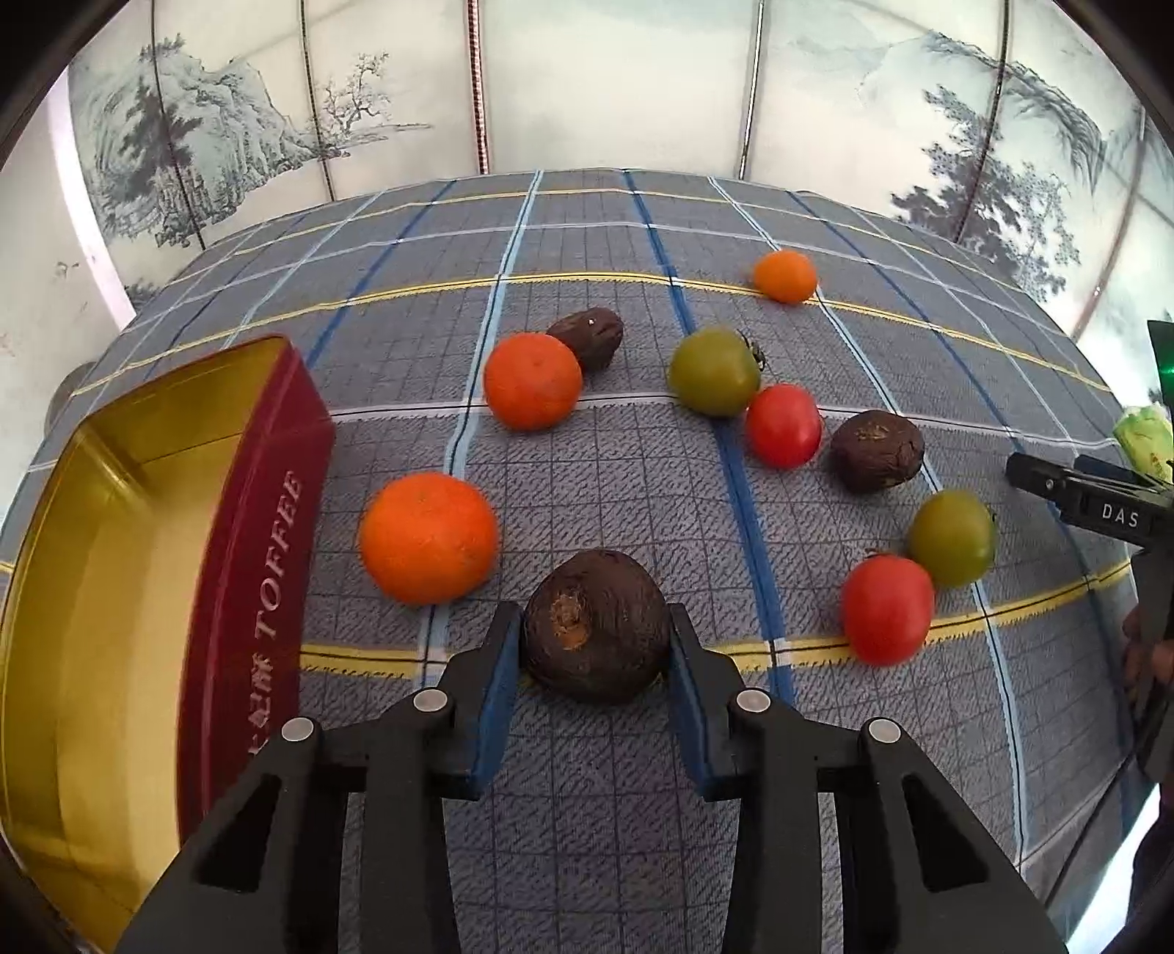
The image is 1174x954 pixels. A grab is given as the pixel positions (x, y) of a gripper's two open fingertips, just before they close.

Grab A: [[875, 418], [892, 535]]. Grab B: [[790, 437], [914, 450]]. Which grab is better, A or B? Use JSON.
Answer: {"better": "A", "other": "blocked"}

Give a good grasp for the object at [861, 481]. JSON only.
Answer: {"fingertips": [[845, 407], [891, 534]]}

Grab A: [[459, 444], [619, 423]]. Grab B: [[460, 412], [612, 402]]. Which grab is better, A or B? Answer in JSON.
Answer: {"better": "B", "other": "slips"}

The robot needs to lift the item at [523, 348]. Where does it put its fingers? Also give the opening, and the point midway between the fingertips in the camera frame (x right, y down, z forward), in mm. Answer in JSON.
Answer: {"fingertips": [[461, 409], [610, 393]], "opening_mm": 59, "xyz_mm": [-21, -37, 172]}

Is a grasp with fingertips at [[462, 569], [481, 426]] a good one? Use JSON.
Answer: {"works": false, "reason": "finger_hits_object"}

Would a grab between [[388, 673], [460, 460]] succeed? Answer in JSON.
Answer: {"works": true}

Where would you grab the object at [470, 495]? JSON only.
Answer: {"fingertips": [[352, 607], [524, 509]]}

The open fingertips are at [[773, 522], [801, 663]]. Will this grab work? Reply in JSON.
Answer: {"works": false, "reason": "misses"}

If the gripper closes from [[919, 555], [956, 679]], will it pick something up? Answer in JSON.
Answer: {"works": false, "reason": "misses"}

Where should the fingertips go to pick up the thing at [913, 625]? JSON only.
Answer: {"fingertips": [[827, 553], [911, 692]]}

